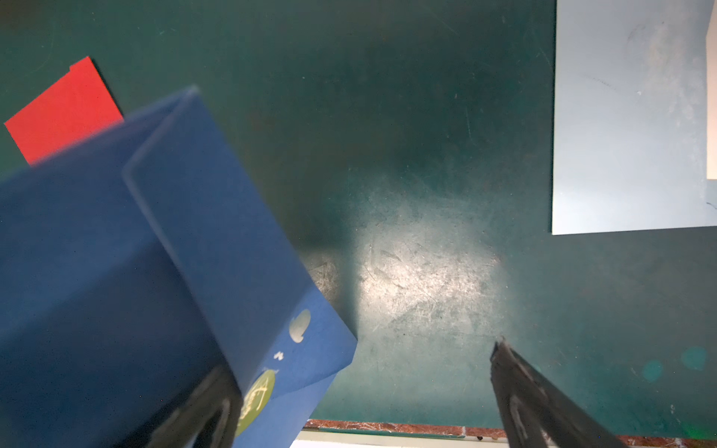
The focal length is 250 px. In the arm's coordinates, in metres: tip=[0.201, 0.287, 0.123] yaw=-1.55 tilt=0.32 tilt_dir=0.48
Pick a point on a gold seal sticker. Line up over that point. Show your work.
Gold seal sticker: at (257, 397)
Spot straight below the gripper: (386, 261)
Offset right in the picture ≈ -0.051 m
Offset up in the picture ≈ -0.028 m
Picture right, in the arm's axes = (cos(yaw), sin(yaw)) = (cos(-1.55), sin(-1.55)) = (0.021, -1.000)
Picture up, in the arm's axes = (-sin(yaw), cos(yaw)) = (1.000, 0.021)
Move = offset right * picture right + offset up * picture up = -0.051 * (0.021, -1.000) + (-0.028) * (1.000, 0.021) = (-0.029, 0.050) m
Target = tip + move = (0.201, 0.287) + (-0.029, 0.050) = (0.172, 0.337) m
Length of the move = sqrt((-0.029)^2 + 0.050^2) = 0.058 m
Lined up before moving (within 0.02 m)? 0.058 >= 0.02, so no
